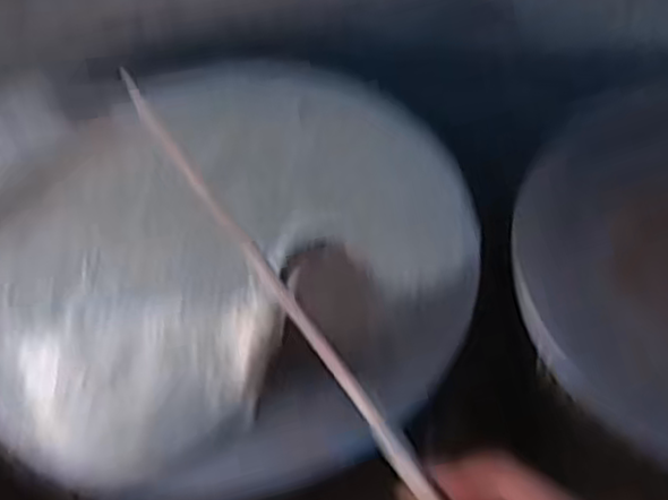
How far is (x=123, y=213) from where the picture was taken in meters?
0.639

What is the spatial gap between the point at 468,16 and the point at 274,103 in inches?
9.30

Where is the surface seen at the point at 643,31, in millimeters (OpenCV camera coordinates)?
(321, -227, 814)

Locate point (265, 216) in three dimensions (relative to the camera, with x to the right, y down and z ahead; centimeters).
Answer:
(-5.0, -2.6, 62.2)

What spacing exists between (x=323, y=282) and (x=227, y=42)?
341mm

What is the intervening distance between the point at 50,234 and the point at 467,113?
454 mm

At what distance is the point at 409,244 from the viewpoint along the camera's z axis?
610mm

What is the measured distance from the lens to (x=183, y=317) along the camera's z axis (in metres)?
0.566

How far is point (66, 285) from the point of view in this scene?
0.604m

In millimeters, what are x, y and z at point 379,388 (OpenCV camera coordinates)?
(32, 92, 545)

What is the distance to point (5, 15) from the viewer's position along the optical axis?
0.774 meters

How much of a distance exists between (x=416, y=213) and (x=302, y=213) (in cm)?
8.7

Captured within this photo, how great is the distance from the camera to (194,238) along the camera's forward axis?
608mm

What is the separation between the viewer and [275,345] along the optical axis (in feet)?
1.775

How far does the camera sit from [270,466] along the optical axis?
0.524m

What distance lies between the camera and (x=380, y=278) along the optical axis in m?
0.596

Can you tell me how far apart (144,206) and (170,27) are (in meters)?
0.242
